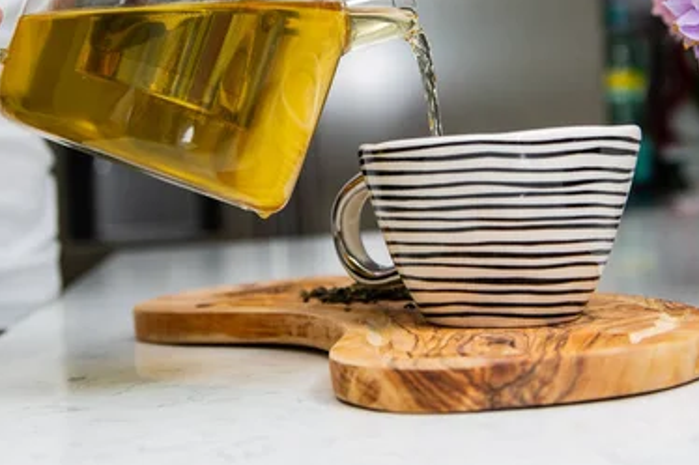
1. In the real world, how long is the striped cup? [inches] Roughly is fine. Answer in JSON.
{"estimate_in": 5}
